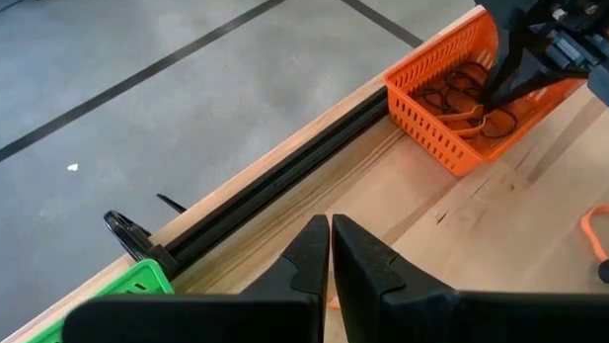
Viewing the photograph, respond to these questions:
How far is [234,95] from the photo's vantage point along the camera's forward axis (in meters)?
1.489

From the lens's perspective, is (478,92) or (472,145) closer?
(472,145)

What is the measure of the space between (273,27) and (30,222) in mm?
1413

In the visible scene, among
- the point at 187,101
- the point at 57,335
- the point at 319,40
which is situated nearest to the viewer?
the point at 57,335

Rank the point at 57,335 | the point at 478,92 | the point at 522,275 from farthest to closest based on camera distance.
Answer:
the point at 478,92, the point at 522,275, the point at 57,335

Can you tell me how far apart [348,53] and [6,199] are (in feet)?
5.334

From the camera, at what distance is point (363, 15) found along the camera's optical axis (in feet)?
5.653

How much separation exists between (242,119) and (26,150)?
97.2 cm

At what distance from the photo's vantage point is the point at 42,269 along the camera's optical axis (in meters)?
1.146

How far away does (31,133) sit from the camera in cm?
144.2

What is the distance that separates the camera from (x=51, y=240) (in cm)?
119.6

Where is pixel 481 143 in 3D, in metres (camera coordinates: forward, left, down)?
(0.301, -0.167, -0.026)

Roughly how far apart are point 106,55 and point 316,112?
46.19 inches

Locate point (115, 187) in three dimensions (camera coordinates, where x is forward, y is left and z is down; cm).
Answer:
(129.2, 76.9, 6.4)

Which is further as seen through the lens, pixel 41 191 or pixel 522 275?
pixel 41 191

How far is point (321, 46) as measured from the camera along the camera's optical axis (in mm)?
1617

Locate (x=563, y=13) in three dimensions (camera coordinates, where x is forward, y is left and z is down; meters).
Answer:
(0.217, -0.176, -0.107)

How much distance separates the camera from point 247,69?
1.563 metres

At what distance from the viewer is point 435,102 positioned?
328mm

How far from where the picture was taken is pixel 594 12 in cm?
20.9

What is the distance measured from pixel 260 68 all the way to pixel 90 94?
83.5 cm

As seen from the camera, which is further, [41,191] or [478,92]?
[41,191]

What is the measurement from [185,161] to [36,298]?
2.280ft
